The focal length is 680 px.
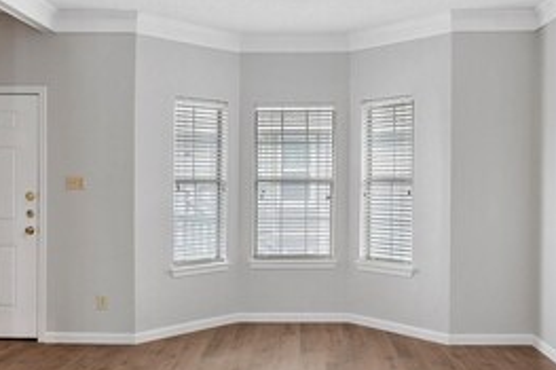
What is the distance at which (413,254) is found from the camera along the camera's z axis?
5.80 m

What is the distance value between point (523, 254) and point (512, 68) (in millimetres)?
1487

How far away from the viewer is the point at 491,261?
5.42m

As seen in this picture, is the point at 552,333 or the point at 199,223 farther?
the point at 199,223

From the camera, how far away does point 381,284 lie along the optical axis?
6.06m

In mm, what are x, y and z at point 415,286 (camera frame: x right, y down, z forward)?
(1171, 858, 5773)

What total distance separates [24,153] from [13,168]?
0.15 m

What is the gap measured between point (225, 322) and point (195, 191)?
122cm

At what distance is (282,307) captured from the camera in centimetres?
635

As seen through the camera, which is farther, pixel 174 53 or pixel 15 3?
pixel 174 53

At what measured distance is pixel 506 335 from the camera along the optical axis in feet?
17.9

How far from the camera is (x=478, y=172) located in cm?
543

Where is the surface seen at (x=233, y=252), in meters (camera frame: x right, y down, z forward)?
(-0.40, 0.62, 6.31)

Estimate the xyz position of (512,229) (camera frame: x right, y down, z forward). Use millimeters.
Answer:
(1878, 352, 5403)

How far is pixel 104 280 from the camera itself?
5548 millimetres

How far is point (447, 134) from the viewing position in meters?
5.47

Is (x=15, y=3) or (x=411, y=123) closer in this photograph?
(x=15, y=3)

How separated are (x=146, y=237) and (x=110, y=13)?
1832mm

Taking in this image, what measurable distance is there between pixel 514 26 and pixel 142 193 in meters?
3.28

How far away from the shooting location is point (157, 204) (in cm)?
573

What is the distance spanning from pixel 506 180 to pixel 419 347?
1497 millimetres
